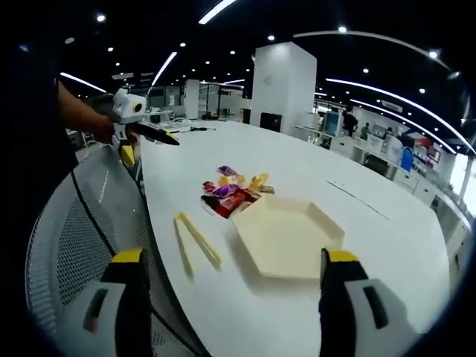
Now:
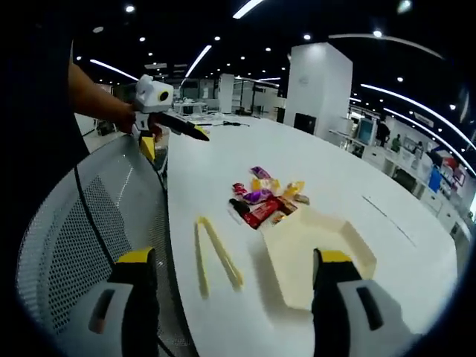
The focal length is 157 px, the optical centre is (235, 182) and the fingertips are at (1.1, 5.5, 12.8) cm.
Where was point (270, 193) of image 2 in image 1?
[237, 186]
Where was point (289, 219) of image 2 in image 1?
[255, 205]
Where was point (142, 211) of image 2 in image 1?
[126, 213]
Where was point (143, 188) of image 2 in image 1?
[124, 195]
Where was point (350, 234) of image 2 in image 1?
[316, 214]
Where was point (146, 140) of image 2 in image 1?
[126, 149]
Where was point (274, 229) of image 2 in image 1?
[241, 214]
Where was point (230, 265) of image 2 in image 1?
[209, 250]
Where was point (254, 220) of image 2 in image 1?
[225, 211]
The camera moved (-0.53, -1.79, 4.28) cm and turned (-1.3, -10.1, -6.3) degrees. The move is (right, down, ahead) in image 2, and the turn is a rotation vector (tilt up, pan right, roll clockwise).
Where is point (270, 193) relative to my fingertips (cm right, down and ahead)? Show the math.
In image 1: (237, 186)
Lens distortion: small
Without the rotation = (237, 186) rotated by (1.3, 10.1, 6.3) degrees = (265, 184)
Disparity in y = 184 - 193 = -9 px, too small to triangulate
Depth ≈ 35.0 cm
Right of the camera ≈ 8.0 cm
Down from the camera ≈ 2.5 cm
Offset = (right, down, depth) - fingertips = (8.0, 2.5, 35.0) - (1.1, 5.5, 12.8) = (6.9, -3.0, 22.2) cm
Between the fingers? no
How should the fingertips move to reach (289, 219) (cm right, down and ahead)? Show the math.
In image 1: (255, 205)
Lens distortion: too large to triangulate
Depth ≈ 25.9 cm
Right of the camera ≈ 9.6 cm
Down from the camera ≈ 6.5 cm
Offset = (right, down, depth) - fingertips = (9.6, 6.5, 25.9) - (1.1, 5.5, 12.8) = (8.5, 1.0, 13.1) cm
Between the fingers? no
